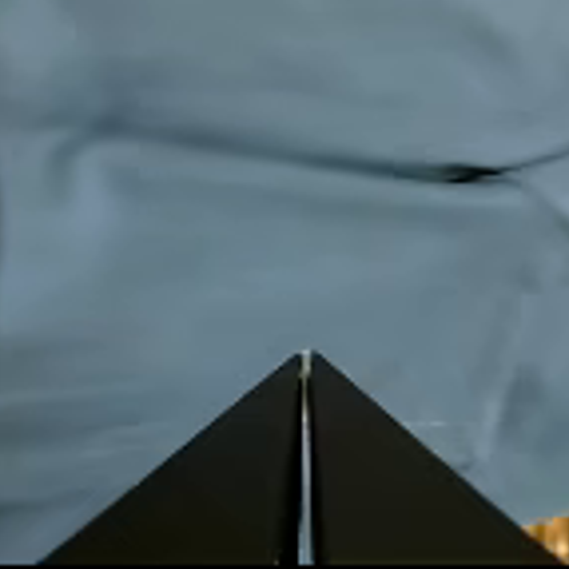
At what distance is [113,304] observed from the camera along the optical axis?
30.4 centimetres

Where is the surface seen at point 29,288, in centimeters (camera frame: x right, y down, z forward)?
(-7.8, 0.1, 29.5)

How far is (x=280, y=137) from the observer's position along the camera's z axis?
11.88 inches

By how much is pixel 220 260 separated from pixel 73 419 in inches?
2.76

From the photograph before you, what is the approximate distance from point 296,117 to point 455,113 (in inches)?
2.13

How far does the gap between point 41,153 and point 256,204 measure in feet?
0.223

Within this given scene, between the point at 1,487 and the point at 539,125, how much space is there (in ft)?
0.700

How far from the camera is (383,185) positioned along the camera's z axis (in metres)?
0.312

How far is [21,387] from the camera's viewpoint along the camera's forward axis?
30.4cm

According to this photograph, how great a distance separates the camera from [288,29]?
292 mm

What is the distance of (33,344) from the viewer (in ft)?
0.984

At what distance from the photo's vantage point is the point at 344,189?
310mm

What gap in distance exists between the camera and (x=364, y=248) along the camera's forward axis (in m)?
0.318

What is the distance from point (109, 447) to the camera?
1.042ft

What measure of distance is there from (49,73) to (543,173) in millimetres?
166

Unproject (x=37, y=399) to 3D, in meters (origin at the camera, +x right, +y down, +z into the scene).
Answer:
(-0.078, 0.037, 0.306)

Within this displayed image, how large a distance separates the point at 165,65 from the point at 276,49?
0.114ft

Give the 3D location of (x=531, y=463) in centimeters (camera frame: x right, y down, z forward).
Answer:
(9.1, 6.6, 35.4)
